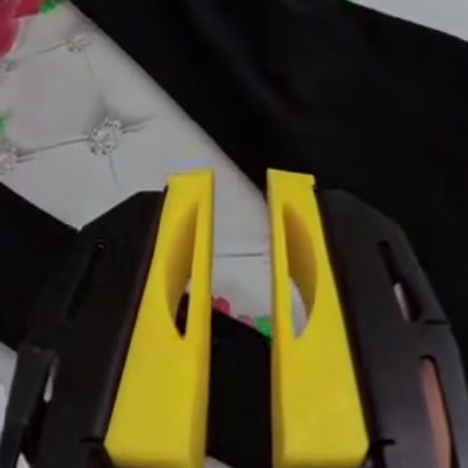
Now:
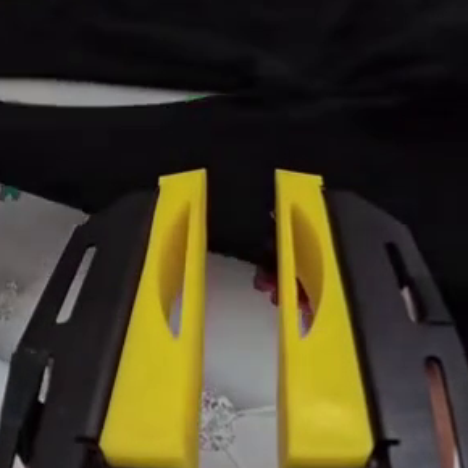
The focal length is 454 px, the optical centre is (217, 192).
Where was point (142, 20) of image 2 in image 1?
[250, 140]
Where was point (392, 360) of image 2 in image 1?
on the gripper
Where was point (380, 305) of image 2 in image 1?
on the gripper
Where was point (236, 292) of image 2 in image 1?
out of view
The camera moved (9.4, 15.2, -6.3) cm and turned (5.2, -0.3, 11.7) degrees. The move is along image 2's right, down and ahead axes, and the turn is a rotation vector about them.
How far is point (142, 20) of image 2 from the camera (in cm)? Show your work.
Match in image 1: (250, 140)
Lens distortion: too large to triangulate
Depth by eye ≈ 41.7 cm
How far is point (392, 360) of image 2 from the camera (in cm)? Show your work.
Match in image 1: it moves with the camera, so can't triangulate
Depth by eye ≈ 7.0 cm
